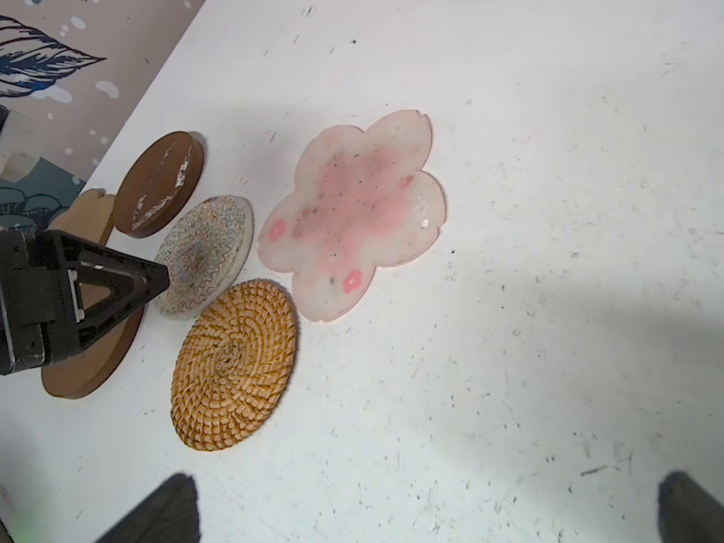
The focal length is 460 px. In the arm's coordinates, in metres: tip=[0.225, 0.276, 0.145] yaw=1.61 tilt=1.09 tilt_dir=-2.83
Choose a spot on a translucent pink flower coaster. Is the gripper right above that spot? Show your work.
Translucent pink flower coaster: pixel (358, 218)
Going straight down, the gripper lands at: (568, 516)
Gap right in the image: about -0.114 m
Gap up in the image: about 0.170 m
Image right, in the arm's axes = (cos(yaw), sin(yaw)) = (cos(1.61), sin(1.61)) = (-0.039, 0.999)
Image up, in the arm's axes = (-sin(yaw), cos(yaw)) = (-0.999, -0.039)
Move = gap right * image right + gap up * image up = -0.114 * (-0.039, 0.999) + 0.170 * (-0.999, -0.039) = (-0.165, -0.121) m
New position = tip + move = (0.225, 0.276) + (-0.165, -0.121) = (0.060, 0.155) m
Distance to move = sqrt((-0.165)^2 + (-0.121)^2) = 0.205 m
Lined up (within 0.02 m)? 0.205 >= 0.02, so no
